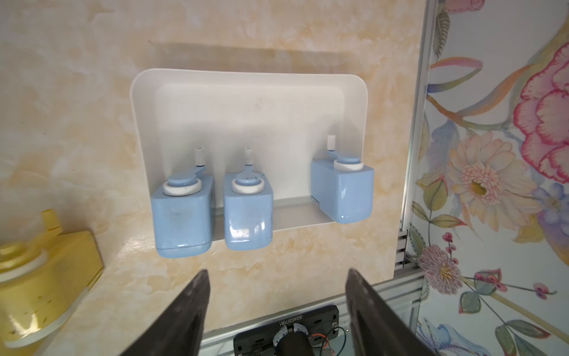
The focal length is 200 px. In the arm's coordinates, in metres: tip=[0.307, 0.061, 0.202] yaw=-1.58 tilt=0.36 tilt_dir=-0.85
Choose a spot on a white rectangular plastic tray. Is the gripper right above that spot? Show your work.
White rectangular plastic tray: pixel (222, 111)
Going straight down, the gripper lands at: (248, 198)
Error right in the picture ≈ -0.021 m
Error up in the picture ≈ 0.083 m
Picture right, in the arm's axes = (cos(yaw), sin(yaw)) = (cos(-1.58), sin(-1.58)) = (-0.009, -1.000)
Picture up, in the arm's axes = (-sin(yaw), cos(yaw)) = (1.000, -0.009)
Move = error right * picture right + error up * picture up = -0.021 * (-0.009, -1.000) + 0.083 * (1.000, -0.009) = (0.083, 0.020) m
Target = tip + move = (0.307, 0.061) + (0.083, 0.020) = (0.390, 0.081) m
Distance to move = sqrt(0.083^2 + 0.020^2) = 0.085 m
Lined up (within 0.02 m)? 0.085 >= 0.02, so no
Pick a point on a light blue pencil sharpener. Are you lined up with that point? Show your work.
Light blue pencil sharpener: pixel (340, 177)
Going straight down, the gripper lands at: (248, 198)
Error right in the picture ≈ 0.107 m
Error up in the picture ≈ 0.014 m
Picture right, in the arm's axes = (cos(yaw), sin(yaw)) = (cos(-1.58), sin(-1.58)) = (-0.009, -1.000)
Picture up, in the arm's axes = (-sin(yaw), cos(yaw)) = (1.000, -0.009)
Move = error right * picture right + error up * picture up = 0.107 * (-0.009, -1.000) + 0.014 * (1.000, -0.009) = (0.013, -0.107) m
Target = tip + move = (0.307, 0.061) + (0.013, -0.107) = (0.320, -0.046) m
Distance to move = sqrt(0.013^2 + (-0.107)^2) = 0.108 m
Lined up (within 0.02 m)? 0.108 >= 0.02, so no
